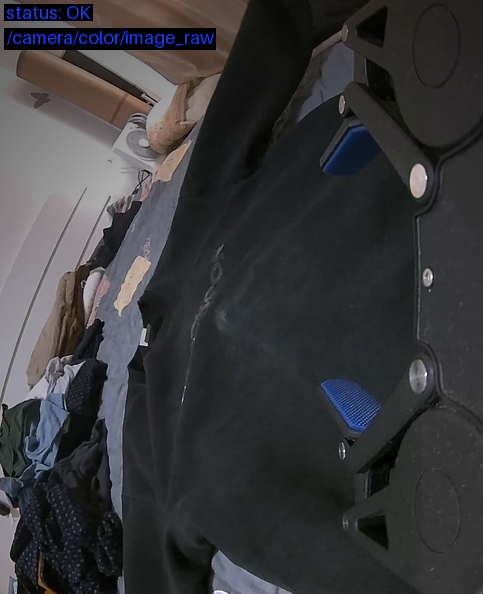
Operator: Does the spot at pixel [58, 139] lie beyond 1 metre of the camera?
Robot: yes
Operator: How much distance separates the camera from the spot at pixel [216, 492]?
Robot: 0.26 metres
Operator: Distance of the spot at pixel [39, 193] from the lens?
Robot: 1.72 metres
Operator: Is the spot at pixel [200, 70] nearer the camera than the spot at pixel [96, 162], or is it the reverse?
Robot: the spot at pixel [200, 70]
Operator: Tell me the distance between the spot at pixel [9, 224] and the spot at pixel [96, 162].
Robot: 0.73 metres
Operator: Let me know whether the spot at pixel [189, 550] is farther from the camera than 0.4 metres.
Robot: no
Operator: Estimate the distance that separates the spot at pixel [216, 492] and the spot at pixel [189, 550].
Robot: 0.10 metres
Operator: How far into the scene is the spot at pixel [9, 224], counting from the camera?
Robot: 1.60 metres
